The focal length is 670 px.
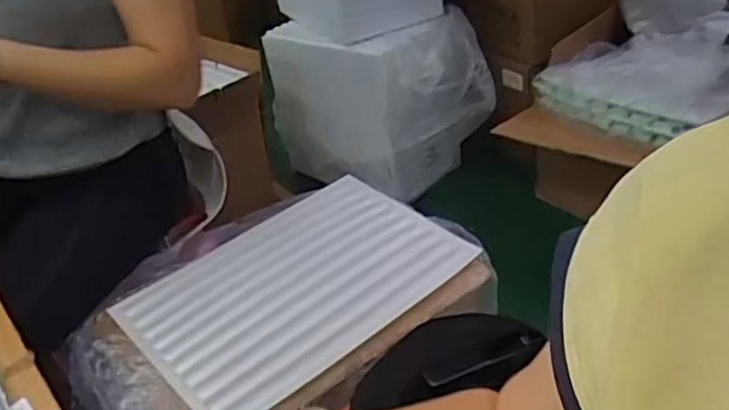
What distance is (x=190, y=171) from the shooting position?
4.238ft

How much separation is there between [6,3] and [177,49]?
0.774 feet

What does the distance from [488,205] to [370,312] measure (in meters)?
1.207

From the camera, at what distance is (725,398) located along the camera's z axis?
0.668 ft

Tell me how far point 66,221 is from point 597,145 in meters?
1.082

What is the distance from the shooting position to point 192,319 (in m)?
0.945

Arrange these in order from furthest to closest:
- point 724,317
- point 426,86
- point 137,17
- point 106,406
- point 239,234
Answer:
point 426,86 > point 239,234 > point 137,17 > point 106,406 > point 724,317

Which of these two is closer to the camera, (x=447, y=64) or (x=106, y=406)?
(x=106, y=406)

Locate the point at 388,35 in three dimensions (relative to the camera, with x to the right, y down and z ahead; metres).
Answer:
(0.067, -0.473, 1.855)

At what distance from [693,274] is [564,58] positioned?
63.90 inches

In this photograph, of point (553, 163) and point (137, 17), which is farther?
point (553, 163)

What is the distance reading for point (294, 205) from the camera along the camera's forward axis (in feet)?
3.795

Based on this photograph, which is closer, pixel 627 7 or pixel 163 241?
pixel 163 241

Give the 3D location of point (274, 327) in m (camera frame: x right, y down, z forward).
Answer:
(-0.123, 0.167, 0.917)

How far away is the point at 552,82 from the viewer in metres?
1.651

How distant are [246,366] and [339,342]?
0.401 ft

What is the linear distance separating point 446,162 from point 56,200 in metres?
1.185

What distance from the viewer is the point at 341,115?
6.068ft

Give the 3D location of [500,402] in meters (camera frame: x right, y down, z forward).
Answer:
(0.075, 0.110, 0.368)

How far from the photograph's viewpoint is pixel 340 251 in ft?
3.379

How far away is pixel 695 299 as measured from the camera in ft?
0.692

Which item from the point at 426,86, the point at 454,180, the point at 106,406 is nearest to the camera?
the point at 106,406

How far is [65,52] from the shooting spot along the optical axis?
0.863m
